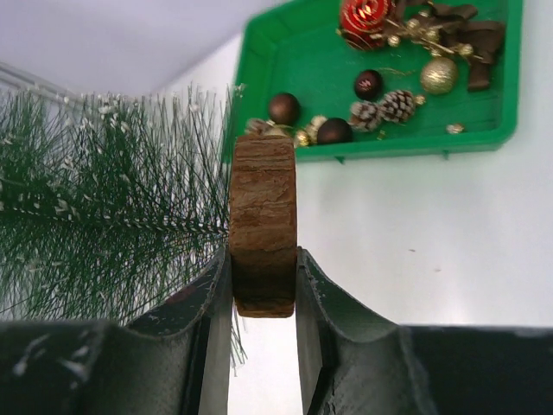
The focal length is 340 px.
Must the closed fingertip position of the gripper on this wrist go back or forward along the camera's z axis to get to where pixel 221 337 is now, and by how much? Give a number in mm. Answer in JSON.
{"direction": "back", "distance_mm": 60}

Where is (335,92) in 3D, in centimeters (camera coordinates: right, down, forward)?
(8.3, -16.5, 47.4)

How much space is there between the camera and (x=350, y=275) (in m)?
0.41

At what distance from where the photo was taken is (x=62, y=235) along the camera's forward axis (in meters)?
0.17

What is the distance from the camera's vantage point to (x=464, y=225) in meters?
0.34

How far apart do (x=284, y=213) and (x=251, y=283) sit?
0.03 m

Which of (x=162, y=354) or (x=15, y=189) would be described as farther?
(x=15, y=189)

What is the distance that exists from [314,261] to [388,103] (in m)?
0.32

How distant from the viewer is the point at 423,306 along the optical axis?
35.0 centimetres

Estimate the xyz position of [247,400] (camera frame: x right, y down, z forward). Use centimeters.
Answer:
(-3.9, 26.0, 45.9)

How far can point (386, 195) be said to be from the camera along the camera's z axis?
0.40 m

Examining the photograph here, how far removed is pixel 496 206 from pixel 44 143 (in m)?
0.37

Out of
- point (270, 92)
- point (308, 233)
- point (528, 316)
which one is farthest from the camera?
point (270, 92)

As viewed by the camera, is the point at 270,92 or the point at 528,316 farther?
the point at 270,92

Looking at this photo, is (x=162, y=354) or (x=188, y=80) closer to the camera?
(x=162, y=354)

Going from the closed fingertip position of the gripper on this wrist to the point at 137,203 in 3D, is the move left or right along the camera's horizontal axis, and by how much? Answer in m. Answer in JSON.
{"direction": "left", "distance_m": 0.066}

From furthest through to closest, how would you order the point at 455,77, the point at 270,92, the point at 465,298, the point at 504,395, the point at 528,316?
the point at 270,92
the point at 455,77
the point at 465,298
the point at 528,316
the point at 504,395

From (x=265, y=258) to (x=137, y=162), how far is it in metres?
0.09

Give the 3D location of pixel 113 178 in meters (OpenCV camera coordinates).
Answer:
(-0.081, -0.016, 0.168)

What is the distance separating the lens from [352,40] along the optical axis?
0.42 m

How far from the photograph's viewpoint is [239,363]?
46.9 centimetres

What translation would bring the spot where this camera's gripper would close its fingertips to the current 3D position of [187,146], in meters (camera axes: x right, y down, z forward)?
(-0.039, -0.051, 0.015)

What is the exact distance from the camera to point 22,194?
17.0 centimetres

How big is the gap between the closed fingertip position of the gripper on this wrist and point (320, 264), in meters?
0.30

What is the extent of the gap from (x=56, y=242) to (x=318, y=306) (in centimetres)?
15.5

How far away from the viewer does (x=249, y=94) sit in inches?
21.32
